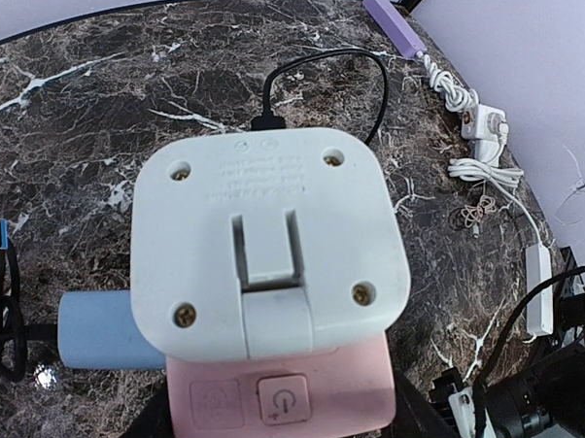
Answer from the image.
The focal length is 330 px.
Estimate the camera's range to the spot at [249, 160]. Answer in centimetres. Roughly is fine.
Answer: 8
Compute the norm of the vector from the spot at [31, 8] to the spot at [430, 150]. Answer in centimetres. Roughly is fine.
Answer: 57
What's the depth to the spot at [222, 266]? Answer in centimetres. Roughly is fine.
Answer: 7
What depth does the camera see the spot at [509, 369] at? Answer in centimetres. Roughly is fine.
Answer: 38
Which is nearer in depth, the spot at [31, 8] or the spot at [430, 150]?
Answer: spot at [31, 8]
10 cm: is the spot at [201, 110] farther than that from the camera?
Answer: yes
Work out how far the spot at [201, 110] is from the spot at [509, 369]. Answer in centimetres. Roughly is fine.
Answer: 53
Tell me how far into the scene the spot at [488, 349] sits, measured from the camera. Answer in centimetres. Roughly is fine.
Answer: 38
